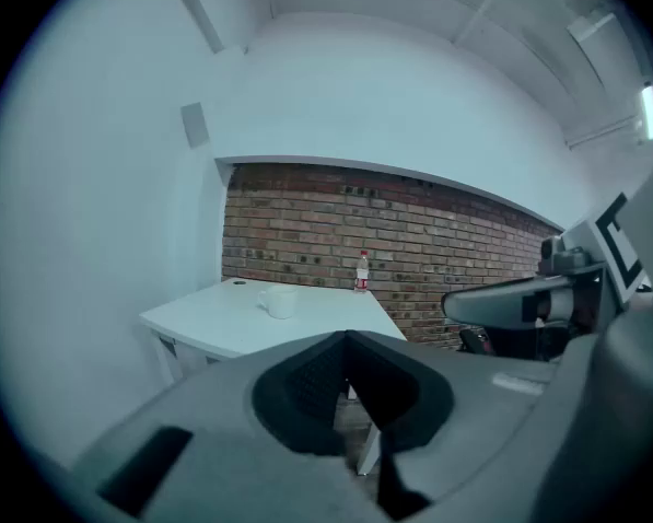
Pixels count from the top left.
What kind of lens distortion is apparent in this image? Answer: Wide-angle, fisheye-style distortion
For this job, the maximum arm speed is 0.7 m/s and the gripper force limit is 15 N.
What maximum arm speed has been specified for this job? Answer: 0.7 m/s
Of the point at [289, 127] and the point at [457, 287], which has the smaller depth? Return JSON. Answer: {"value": "point at [289, 127]"}
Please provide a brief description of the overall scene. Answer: The view shows a white table holding a white cup and a bottle with a red cap. A brick wall stands behind the table, with plain white walls around it. Grey and black parts of robotic equipment occupy the foreground and the right side.
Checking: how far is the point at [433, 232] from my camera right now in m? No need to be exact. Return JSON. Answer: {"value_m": 0.88}
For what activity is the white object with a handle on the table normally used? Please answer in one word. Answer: Drinking
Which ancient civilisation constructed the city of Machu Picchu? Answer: The Inca civilisation
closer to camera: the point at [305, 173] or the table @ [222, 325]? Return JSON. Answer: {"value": "table @ [222, 325]"}
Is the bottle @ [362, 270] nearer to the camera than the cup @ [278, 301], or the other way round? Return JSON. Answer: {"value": "cup"}
